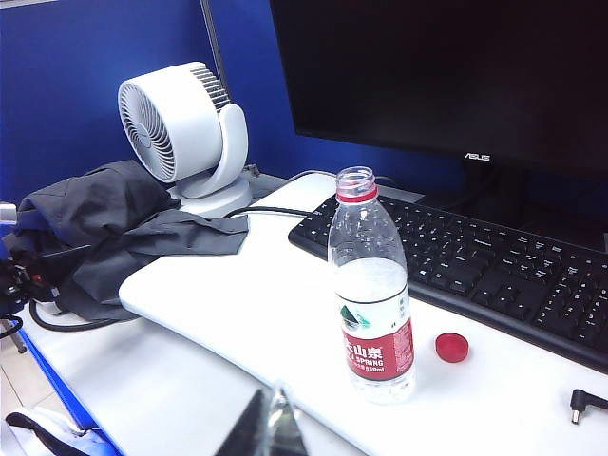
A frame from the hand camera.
Q: After flipping this image so top swaps with bottom, is the cap seen at (x=452, y=348) on the right or left?
A: Right
Q: When grasped by the same hand, would the bottle seen at (x=370, y=284) stick out further from the fingers than the cap seen at (x=452, y=348)?
A: Yes
Q: In the sentence 'the bottle seen at (x=370, y=284) is ___ than the cap seen at (x=452, y=348)', which word makes the sentence false, bigger or smaller?
A: Smaller
Q: Pulling a string tight with the cap seen at (x=452, y=348) as the anchor and the worktop seen at (x=286, y=313) as the far end, which way does it stretch in the image, right or left?
A: Left
